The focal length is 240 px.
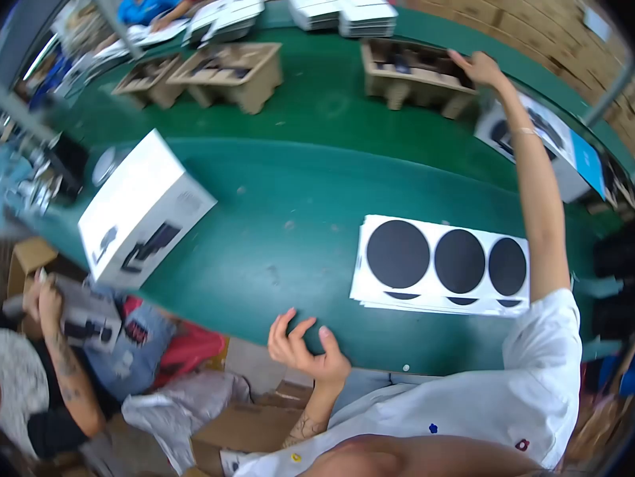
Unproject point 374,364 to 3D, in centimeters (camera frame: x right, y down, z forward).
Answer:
(8.6, 18.6, 32.0)

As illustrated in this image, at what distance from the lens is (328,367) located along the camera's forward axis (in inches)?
11.28

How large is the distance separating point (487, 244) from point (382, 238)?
18.1 cm

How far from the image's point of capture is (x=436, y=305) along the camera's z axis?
30.8 centimetres

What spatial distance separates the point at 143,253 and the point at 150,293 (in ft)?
0.372

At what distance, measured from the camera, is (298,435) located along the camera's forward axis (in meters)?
0.309

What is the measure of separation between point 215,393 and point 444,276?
31.94 inches

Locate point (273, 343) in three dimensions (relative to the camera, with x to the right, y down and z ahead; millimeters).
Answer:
(-59, 142, 305)

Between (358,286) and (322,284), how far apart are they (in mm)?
58

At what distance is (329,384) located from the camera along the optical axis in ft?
1.008

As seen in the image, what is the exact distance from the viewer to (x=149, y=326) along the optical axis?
525 mm

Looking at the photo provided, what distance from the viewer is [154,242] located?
0.327m

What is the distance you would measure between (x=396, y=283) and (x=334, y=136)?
0.288m

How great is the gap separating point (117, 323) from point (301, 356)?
0.579 m

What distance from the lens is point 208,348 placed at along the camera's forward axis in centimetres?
94.5

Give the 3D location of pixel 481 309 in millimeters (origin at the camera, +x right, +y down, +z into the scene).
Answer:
(252, 108, 300)

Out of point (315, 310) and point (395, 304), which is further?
point (315, 310)

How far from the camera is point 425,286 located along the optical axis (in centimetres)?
31.3

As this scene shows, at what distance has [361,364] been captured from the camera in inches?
12.57
